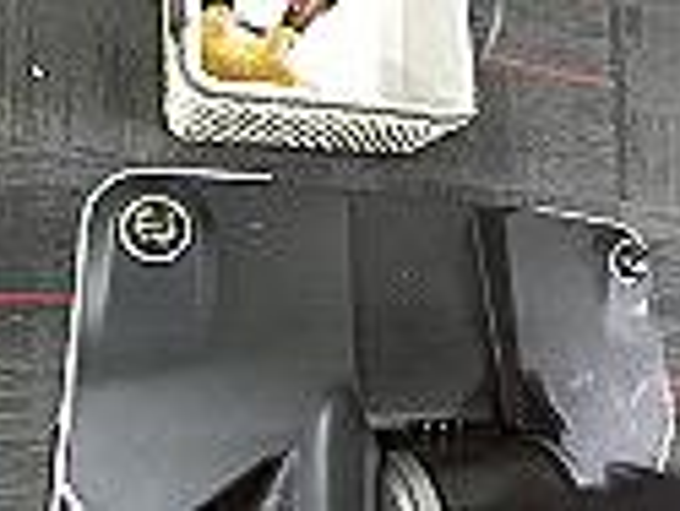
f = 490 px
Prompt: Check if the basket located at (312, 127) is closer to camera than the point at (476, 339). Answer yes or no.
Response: No

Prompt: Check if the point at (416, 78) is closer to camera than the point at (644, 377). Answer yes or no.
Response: No

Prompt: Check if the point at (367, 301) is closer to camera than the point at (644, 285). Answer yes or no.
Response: Yes

